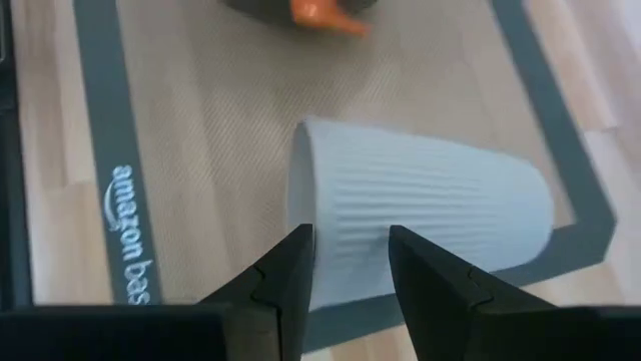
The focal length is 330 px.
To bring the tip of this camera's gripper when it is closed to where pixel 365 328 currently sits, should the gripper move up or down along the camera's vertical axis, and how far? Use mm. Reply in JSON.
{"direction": "down", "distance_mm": 59}

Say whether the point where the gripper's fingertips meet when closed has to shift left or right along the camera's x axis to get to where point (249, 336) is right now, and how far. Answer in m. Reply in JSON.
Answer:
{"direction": "left", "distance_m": 0.020}

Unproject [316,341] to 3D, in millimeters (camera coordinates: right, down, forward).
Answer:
(-3, 84, 171)

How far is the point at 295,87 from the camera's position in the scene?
19.8cm

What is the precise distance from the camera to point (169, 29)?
200 mm

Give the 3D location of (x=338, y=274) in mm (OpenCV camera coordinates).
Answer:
(5, 32, 112)

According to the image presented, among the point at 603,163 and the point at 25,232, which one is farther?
the point at 603,163

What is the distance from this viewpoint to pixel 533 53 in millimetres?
217

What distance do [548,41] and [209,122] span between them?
0.758 feet

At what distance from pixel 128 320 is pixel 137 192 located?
16.5 centimetres

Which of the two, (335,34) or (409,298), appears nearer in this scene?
(409,298)

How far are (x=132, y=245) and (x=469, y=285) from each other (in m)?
0.17

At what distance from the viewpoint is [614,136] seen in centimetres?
20.9

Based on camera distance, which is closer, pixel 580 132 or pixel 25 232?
pixel 25 232

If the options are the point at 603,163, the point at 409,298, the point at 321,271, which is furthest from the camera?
the point at 603,163

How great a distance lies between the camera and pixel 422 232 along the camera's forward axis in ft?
0.41

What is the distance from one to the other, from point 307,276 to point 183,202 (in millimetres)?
118

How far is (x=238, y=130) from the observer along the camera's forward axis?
190mm

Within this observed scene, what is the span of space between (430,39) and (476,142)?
0.07 metres

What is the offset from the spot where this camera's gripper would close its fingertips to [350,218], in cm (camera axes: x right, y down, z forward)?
(-0.1, -0.7, 0.2)

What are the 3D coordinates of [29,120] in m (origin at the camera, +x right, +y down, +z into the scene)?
(-0.165, -0.035, 0.182)

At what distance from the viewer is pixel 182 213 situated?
0.18 meters

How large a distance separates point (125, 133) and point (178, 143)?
0.03 meters

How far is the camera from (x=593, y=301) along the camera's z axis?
187 millimetres

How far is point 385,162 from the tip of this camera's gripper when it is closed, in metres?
0.03

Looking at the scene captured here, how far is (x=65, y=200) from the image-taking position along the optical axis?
0.572 ft

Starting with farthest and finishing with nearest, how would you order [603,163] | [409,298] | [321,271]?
[603,163] → [321,271] → [409,298]
